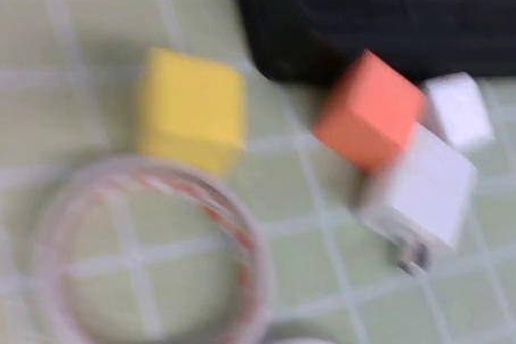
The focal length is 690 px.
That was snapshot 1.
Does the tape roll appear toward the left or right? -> left
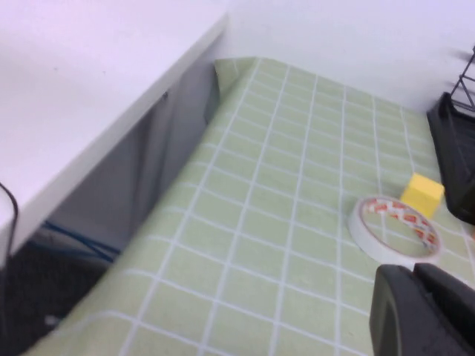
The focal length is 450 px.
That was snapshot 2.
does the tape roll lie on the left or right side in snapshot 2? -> right
